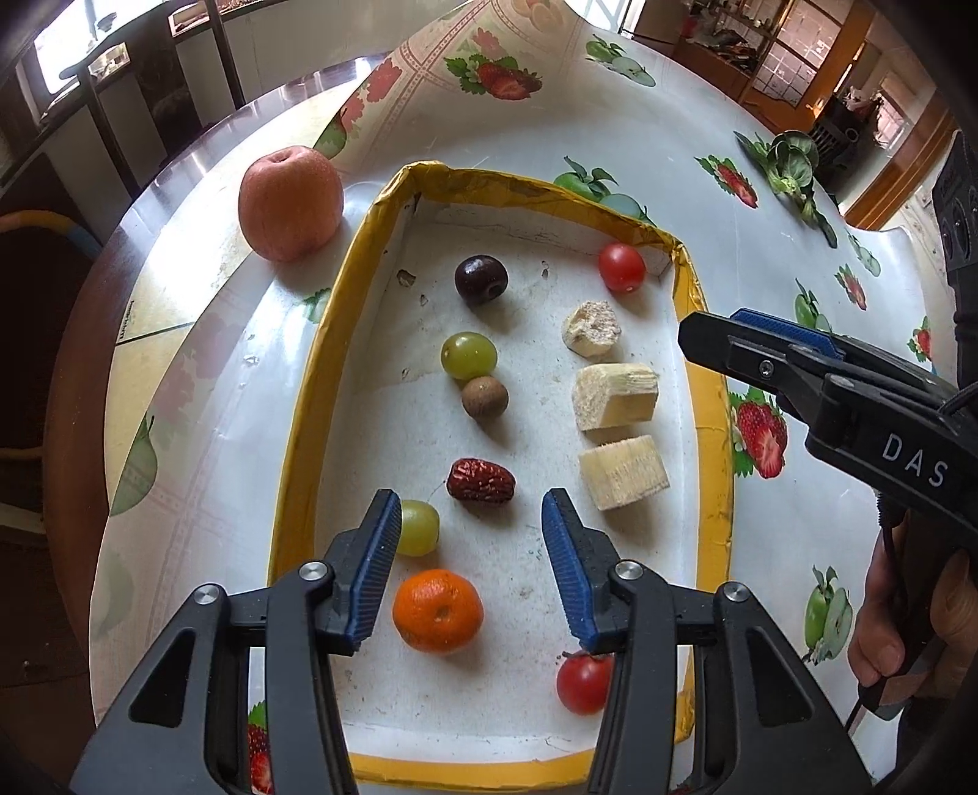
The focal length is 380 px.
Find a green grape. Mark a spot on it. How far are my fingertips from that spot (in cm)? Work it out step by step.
Where the fingertips would meet: at (469, 499), depth ~ 13.1 cm
Green grape: at (466, 354), depth ~ 17.4 cm
Ahead = object depth - fingertip depth = 17.4 - 13.1 = 4.3 cm
Right of the fingertips ~ -0.1 cm
Down from the fingertips ~ -5.6 cm
Total distance = sqrt(ahead**2 + right**2 + down**2) = sqrt(4.3**2 + (-0.1)**2 + (-5.6)**2) = 7.1 cm
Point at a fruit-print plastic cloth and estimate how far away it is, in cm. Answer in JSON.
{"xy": [514, 87], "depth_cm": 25.4}
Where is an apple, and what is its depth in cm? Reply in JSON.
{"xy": [290, 197], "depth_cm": 16.8}
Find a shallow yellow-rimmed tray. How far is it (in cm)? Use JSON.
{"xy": [474, 718], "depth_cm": 12.9}
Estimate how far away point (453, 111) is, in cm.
24.6
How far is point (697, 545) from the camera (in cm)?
15.9
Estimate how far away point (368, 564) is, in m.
0.08
